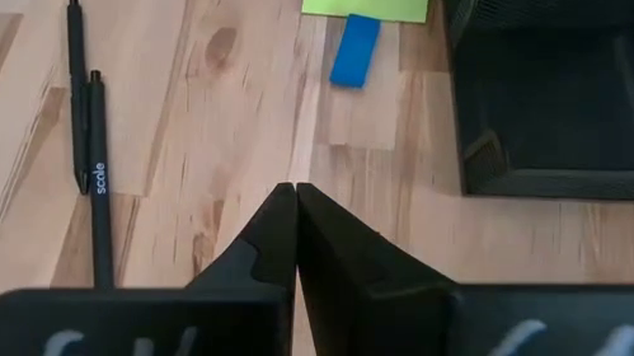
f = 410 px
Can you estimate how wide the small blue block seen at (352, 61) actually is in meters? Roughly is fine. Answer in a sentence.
The breadth of the small blue block seen at (352, 61) is about 0.02 m.
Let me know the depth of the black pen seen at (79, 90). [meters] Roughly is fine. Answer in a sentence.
Seen from the camera, the black pen seen at (79, 90) lies at a depth of 0.26 m.
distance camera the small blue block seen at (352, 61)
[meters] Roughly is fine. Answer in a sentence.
The distance from the camera to the small blue block seen at (352, 61) is 0.24 m.
